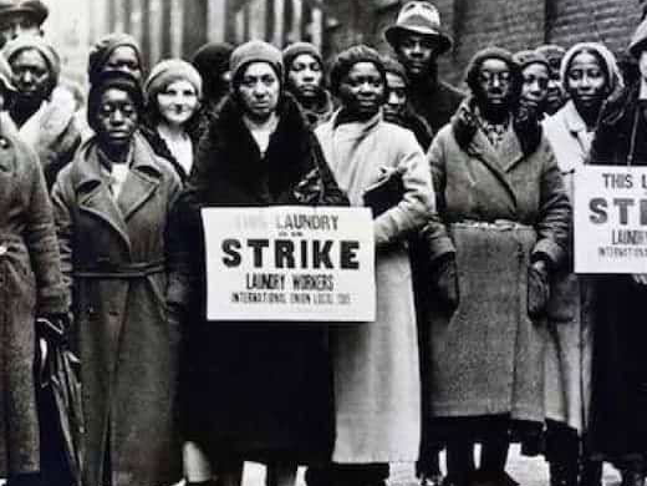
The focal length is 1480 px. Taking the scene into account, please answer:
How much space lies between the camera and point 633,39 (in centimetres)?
682

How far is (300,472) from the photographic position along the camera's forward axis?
8.64m

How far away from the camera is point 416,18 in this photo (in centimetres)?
742

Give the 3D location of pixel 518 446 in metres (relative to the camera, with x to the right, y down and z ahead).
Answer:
(1.23, 1.29, 9.36)

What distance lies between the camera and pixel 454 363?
22.1 ft

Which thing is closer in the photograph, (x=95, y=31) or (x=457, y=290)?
(x=457, y=290)

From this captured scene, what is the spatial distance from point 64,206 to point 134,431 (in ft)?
3.27

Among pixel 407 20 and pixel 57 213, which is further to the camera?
pixel 407 20

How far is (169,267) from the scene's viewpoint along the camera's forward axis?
625 cm

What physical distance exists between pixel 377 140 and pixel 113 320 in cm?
137

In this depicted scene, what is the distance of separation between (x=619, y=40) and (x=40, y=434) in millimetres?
6118

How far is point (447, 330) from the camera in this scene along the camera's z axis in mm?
6755

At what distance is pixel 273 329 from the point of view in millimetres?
6156

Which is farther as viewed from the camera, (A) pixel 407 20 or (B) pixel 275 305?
(A) pixel 407 20

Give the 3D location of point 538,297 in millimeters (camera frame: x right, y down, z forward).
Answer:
(988, 249, 6803)

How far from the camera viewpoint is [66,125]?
22.3 feet

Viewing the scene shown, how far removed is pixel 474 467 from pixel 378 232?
145 centimetres

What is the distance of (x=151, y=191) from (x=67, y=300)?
1.90 ft

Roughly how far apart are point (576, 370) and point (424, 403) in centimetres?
76

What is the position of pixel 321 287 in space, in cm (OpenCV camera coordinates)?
(-1, 18, 619)

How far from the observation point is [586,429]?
22.6 ft
